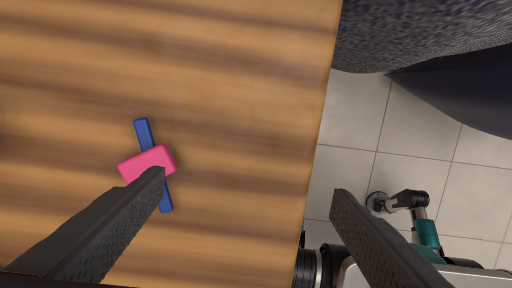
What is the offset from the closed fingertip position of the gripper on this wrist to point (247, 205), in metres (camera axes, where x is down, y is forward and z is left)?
(0.030, 0.095, 0.004)

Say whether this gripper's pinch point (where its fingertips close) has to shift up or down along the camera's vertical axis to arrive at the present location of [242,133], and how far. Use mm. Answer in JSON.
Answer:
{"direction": "up", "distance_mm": 46}

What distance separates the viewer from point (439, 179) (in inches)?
46.09

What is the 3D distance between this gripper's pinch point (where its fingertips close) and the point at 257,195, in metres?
0.096

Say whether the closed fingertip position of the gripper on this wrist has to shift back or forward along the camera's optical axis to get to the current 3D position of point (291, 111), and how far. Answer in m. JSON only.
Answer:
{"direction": "forward", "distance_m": 0.077}

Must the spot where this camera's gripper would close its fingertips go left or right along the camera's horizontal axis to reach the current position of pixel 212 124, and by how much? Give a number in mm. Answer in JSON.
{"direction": "left", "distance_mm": 39}

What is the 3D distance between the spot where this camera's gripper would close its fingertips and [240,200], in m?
0.098

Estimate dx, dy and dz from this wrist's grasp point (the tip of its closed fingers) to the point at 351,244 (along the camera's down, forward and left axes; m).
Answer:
(0.023, -0.041, -0.060)

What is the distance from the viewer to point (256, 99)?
279mm

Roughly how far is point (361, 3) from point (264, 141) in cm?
16.5

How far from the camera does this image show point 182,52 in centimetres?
26.9

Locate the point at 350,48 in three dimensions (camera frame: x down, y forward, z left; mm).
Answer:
(-141, 418, -139)

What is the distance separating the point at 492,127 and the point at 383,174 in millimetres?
481

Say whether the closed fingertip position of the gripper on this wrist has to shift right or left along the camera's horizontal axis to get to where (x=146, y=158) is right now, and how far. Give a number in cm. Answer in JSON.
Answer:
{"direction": "left", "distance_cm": 9.7}

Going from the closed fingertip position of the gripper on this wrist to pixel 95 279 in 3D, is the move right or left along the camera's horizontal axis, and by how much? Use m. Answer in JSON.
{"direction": "left", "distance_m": 0.059}

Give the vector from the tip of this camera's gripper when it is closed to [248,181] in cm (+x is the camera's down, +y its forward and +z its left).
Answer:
(0.4, 9.0, 0.3)

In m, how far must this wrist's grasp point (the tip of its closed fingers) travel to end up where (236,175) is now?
0.090

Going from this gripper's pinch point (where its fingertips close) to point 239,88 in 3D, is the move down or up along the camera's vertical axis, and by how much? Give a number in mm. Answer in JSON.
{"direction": "up", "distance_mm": 90}

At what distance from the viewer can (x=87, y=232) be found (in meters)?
0.108

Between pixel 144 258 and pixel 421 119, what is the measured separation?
114.4 centimetres
